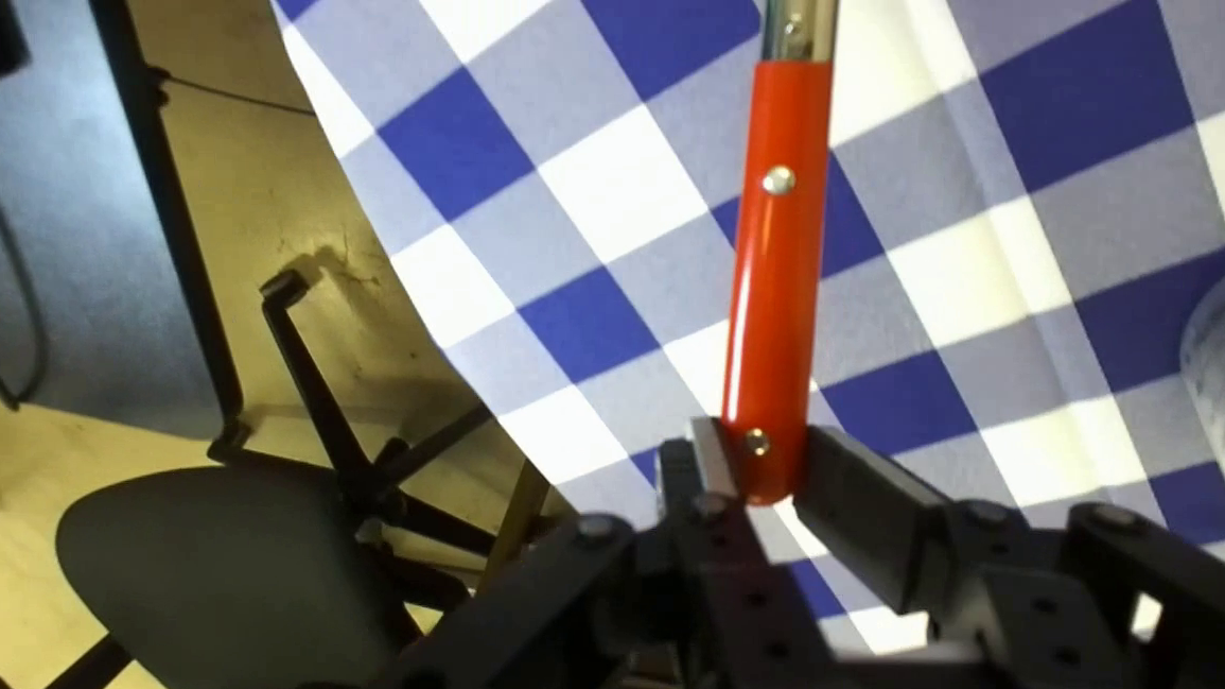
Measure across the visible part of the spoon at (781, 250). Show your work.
True size ≈ 1.7 cm
Edges: (735, 247), (821, 254)
Apparent size = √((821 − 735)² + (254 − 247)²) = 86 px
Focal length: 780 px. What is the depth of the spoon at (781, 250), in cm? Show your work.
Depth = focal length × true size / apparent size = 780 × 1.7 / 86 = 15.4 cm
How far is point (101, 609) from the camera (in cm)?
116.6
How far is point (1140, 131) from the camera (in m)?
0.226
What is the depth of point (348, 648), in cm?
107.2
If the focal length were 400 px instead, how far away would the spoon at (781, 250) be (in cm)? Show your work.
Depth = focal length × true size / apparent size = 400 × 1.7 / 86 = 7.9 cm
